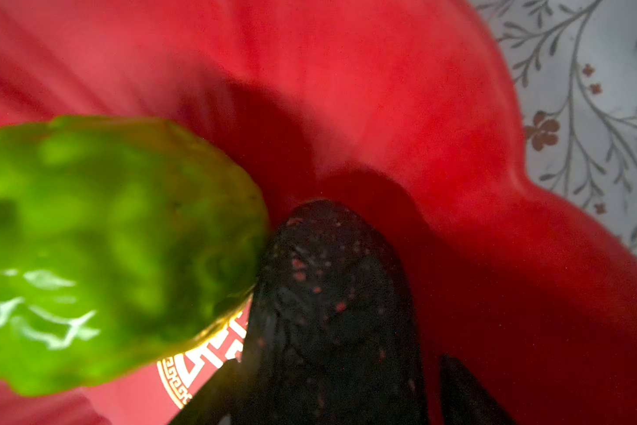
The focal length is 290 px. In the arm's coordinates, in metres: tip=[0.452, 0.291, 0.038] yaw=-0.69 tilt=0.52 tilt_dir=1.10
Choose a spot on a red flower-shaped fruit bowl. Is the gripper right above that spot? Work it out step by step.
Red flower-shaped fruit bowl: pixel (327, 61)
Where the gripper would land: (340, 375)
Error right in the image ≈ -0.002 m
Error up in the image ≈ 0.089 m
Image right, in the arm's axes = (cos(yaw), sin(yaw)) = (cos(-0.69), sin(-0.69)) = (0.771, -0.637)
Image up, in the arm's axes = (-sin(yaw), cos(yaw)) = (0.637, 0.771)
Move = error right × image right + error up × image up = -0.002 × (0.771, -0.637) + 0.089 × (0.637, 0.771) = (0.055, 0.070) m
Target = tip + move = (0.452, 0.291) + (0.055, 0.070) = (0.507, 0.361) m
Length of the move = √(0.055² + 0.070²) = 0.089 m
Lined up (within 0.02 m)? 0.089 ≥ 0.02, so no
